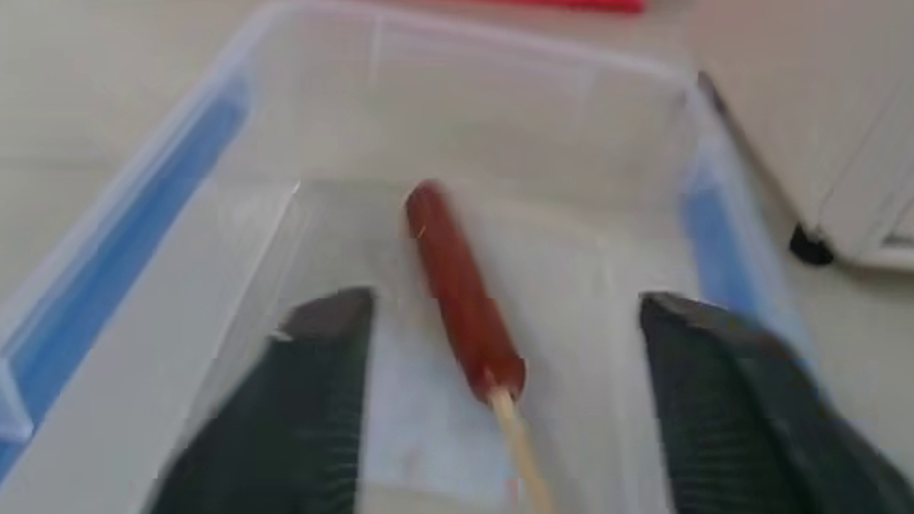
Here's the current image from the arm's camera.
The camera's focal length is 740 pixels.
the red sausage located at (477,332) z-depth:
0.20 metres.
